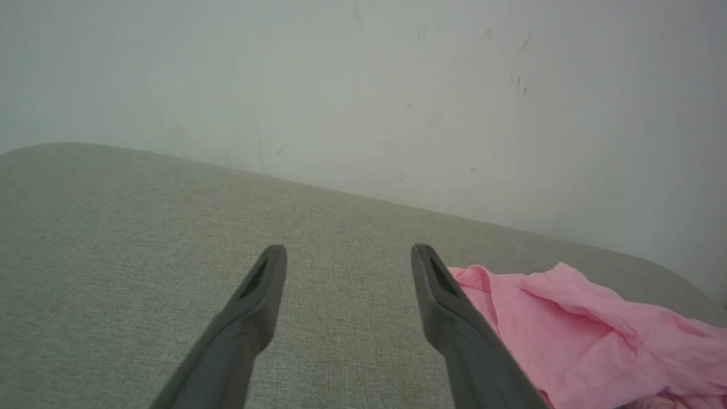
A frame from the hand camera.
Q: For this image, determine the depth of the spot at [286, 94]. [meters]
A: 0.529 meters
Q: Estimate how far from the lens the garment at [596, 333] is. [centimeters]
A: 24.7 centimeters
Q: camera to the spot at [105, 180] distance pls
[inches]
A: 13.4 inches
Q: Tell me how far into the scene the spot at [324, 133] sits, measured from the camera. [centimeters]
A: 56.3 centimeters
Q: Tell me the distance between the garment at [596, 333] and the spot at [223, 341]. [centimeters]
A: 28.7 centimeters
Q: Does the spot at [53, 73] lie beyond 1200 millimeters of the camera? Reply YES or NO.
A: NO
